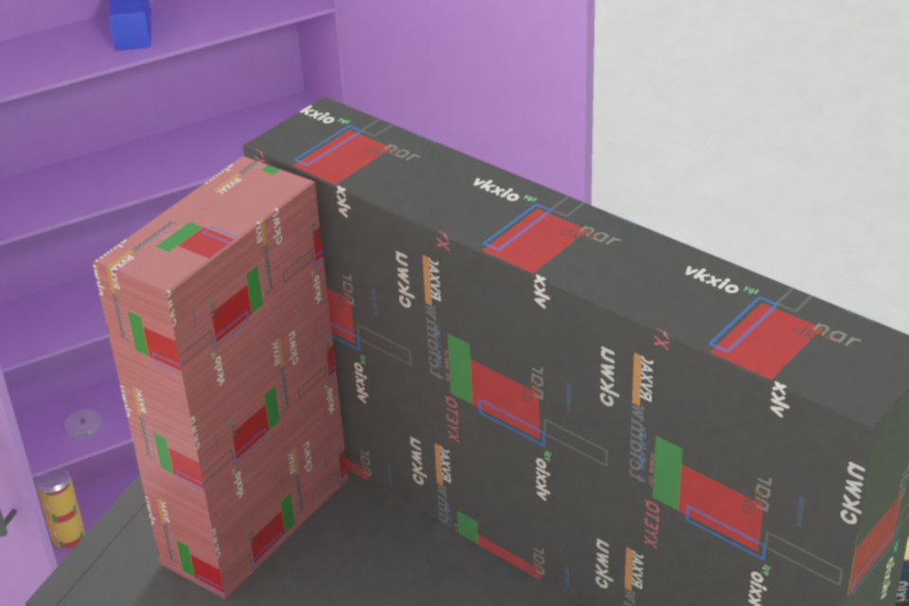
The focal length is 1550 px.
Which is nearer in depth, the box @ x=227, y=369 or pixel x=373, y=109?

The box @ x=227, y=369 is closer.

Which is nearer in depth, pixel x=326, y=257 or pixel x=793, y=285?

Pixel x=326, y=257 is closer.

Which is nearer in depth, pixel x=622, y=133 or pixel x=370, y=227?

Pixel x=370, y=227 is closer.

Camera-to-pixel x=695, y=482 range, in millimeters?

It's about 593mm away.

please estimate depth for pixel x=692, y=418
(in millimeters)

Approximately 575mm.

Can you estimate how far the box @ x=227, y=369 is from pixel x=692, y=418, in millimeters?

Around 193mm.

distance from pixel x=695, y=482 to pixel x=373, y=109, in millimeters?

Close to 1618mm.

